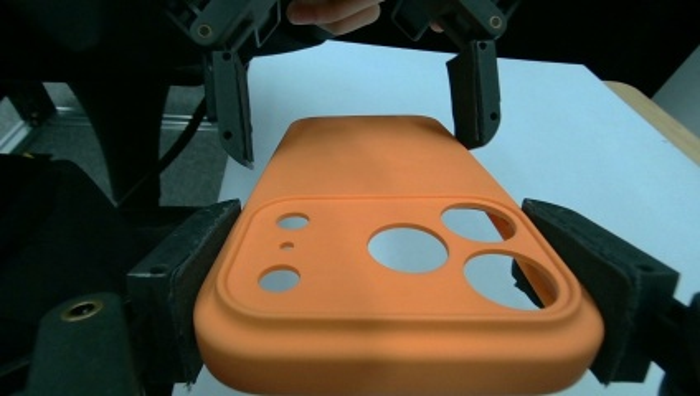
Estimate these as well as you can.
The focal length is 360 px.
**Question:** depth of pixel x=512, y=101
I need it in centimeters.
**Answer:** 45.0

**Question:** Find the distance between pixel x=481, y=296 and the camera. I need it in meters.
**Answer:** 0.061

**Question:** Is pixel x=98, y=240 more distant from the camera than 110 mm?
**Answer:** Yes.

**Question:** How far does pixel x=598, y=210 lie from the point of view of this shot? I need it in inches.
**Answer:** 12.8

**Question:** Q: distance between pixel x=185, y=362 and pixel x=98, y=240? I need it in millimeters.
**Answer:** 249

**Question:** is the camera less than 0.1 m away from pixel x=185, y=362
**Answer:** Yes.

